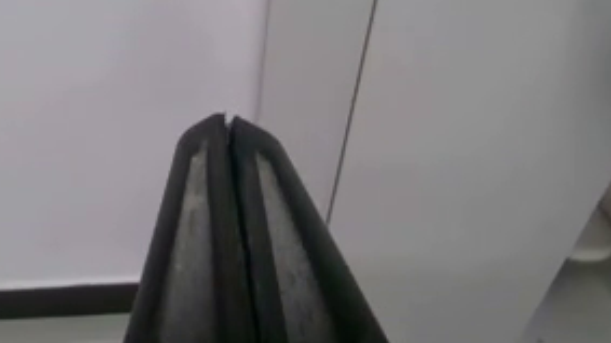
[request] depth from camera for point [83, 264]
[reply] 82.4cm
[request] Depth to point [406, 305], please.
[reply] 61.7cm
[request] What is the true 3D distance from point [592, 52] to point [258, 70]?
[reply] 31.9cm
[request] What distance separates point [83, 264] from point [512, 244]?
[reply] 49.4cm
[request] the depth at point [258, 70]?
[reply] 69.2cm
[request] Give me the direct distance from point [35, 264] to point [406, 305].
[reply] 45.0cm
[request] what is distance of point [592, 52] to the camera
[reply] 46.1cm
